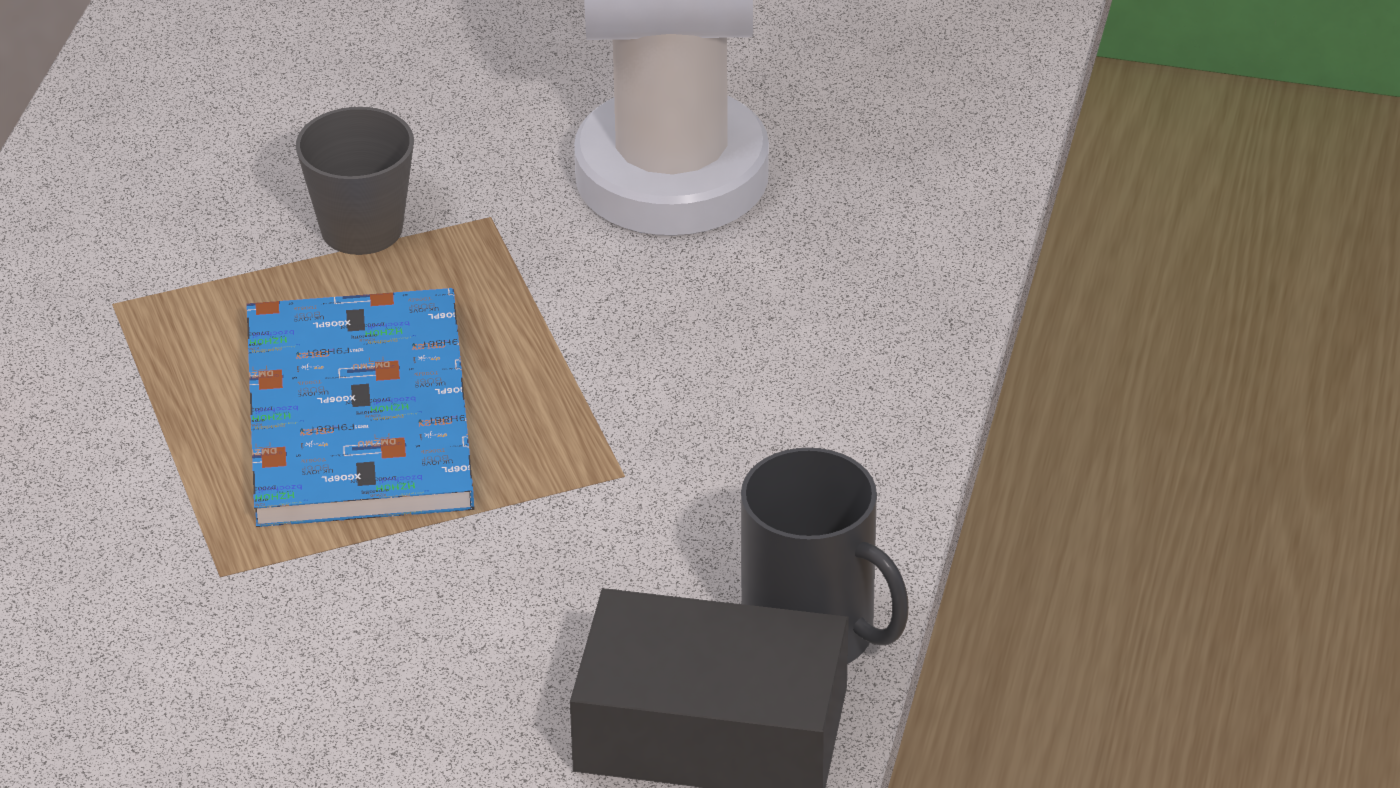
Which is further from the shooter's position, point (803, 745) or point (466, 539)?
point (466, 539)

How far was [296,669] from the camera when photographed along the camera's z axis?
2.522 meters

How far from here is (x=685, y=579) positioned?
101.55 inches

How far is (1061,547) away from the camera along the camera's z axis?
13.015 ft

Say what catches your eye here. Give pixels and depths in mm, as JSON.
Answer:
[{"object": "cup", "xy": [357, 176], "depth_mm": 2767}, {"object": "box", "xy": [708, 693], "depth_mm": 2418}]

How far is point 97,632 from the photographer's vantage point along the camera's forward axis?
8.361 feet

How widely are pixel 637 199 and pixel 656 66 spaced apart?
0.324ft

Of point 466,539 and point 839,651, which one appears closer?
point 839,651

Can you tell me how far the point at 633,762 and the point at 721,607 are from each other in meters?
0.109

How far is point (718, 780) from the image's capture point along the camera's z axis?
7.994 ft

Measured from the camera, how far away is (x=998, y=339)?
2.751m

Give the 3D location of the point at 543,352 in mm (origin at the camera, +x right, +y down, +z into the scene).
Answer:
(-105, -28, 2745)

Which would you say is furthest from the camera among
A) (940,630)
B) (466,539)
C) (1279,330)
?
(1279,330)

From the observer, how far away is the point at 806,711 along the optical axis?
2.406 metres

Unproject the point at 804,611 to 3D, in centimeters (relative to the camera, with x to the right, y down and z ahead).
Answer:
(6.3, 13.1, 248.1)

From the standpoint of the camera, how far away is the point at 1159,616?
3894mm

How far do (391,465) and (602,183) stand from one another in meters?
0.302

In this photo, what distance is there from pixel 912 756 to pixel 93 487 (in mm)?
1284
